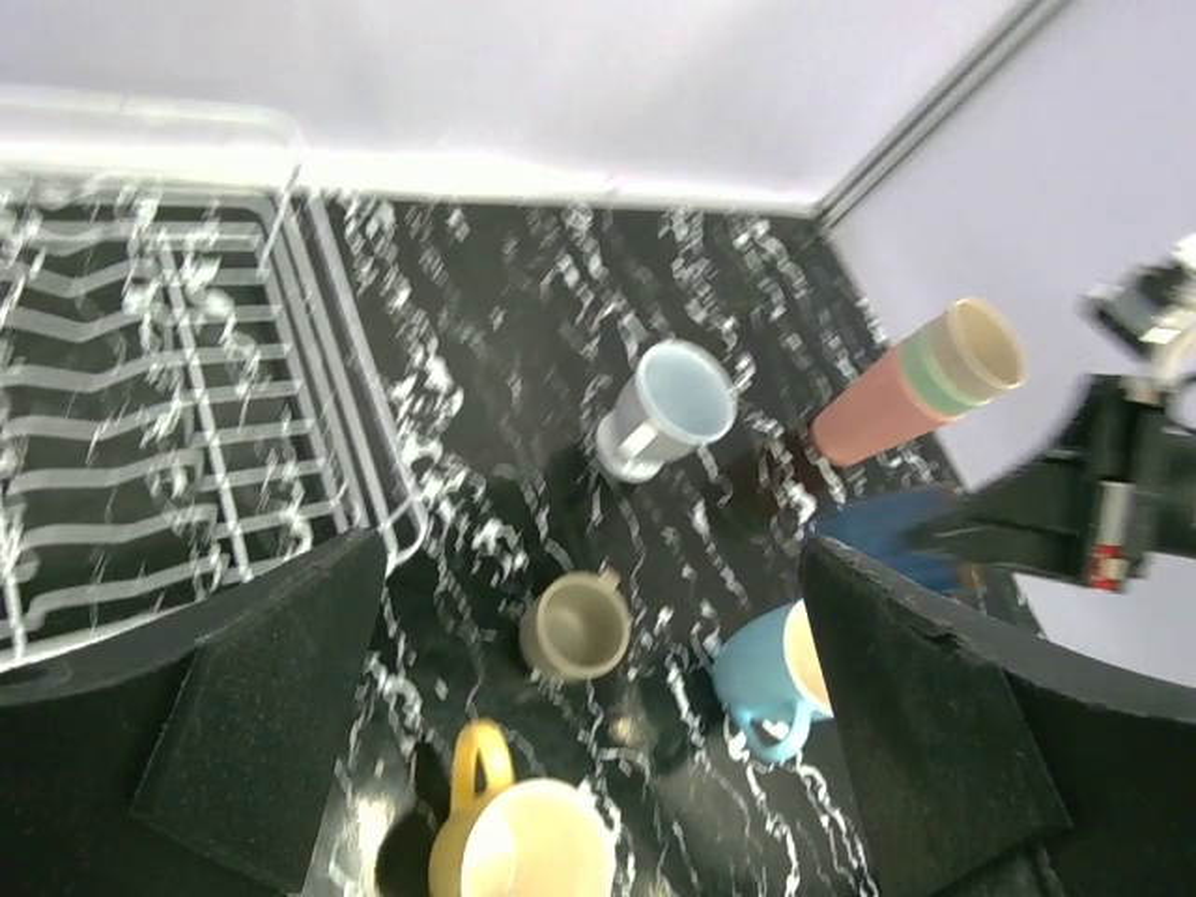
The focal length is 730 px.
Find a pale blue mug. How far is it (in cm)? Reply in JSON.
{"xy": [767, 668], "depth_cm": 50.0}
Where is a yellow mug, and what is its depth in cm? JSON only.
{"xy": [529, 840], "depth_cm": 38.5}
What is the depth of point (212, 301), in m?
0.515
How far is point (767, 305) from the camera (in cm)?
80.7
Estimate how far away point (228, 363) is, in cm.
50.0
